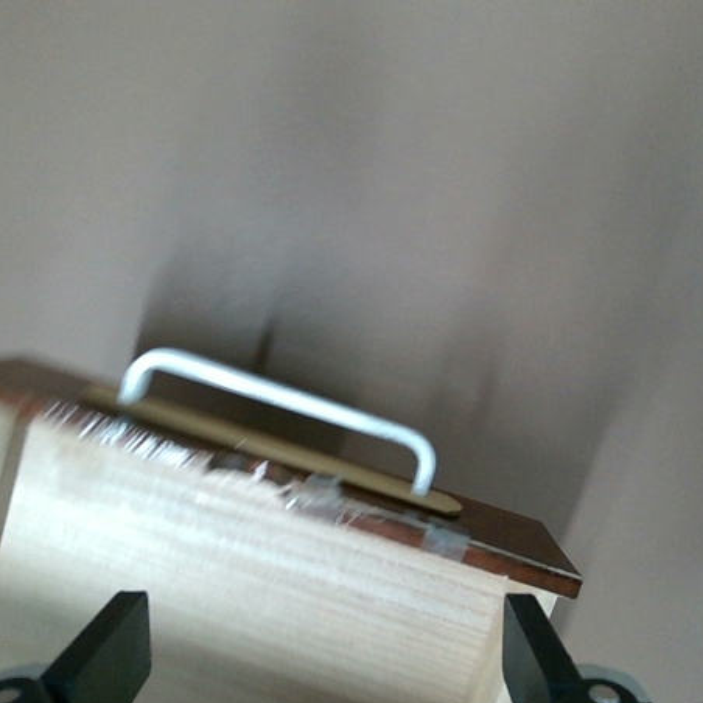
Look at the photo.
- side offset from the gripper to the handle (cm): left by 7.9
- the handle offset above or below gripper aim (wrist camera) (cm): up by 5.4
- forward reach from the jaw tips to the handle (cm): 16.3
